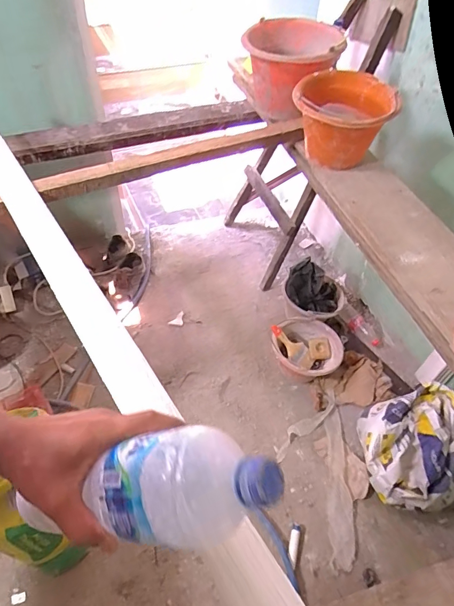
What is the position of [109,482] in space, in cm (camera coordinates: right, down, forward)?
(-9.3, 14.2, 31.9)

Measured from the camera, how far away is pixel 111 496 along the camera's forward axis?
31.5 cm

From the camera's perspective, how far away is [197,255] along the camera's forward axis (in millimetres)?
1995

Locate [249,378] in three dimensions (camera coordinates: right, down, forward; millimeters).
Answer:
(88, 290, 1554)

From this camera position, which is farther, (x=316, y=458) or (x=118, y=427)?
(x=316, y=458)

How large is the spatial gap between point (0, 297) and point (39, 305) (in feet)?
0.486

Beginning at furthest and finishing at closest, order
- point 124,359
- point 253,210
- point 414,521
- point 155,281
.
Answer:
point 253,210, point 155,281, point 414,521, point 124,359

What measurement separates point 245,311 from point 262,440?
574 millimetres

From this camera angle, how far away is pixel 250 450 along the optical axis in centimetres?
140.2

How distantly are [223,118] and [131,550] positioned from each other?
1390 millimetres

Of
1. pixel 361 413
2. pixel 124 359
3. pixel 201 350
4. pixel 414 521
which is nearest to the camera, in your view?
pixel 124 359

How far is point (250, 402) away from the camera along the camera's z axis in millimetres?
1490

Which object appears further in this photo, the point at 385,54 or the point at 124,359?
the point at 385,54

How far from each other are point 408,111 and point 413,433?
1.032 m

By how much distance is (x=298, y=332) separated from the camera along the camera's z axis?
5.147ft

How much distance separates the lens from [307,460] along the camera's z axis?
4.535ft

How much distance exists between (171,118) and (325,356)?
1.003 metres

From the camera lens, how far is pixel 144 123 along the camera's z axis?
1.316m

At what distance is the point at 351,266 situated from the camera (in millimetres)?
1855

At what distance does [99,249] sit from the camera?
77.81 inches

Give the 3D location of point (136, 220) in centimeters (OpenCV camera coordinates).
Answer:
(-60.5, -55.2, 268.6)

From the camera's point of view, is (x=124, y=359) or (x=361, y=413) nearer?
(x=124, y=359)

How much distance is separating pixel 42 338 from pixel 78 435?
1.422 m
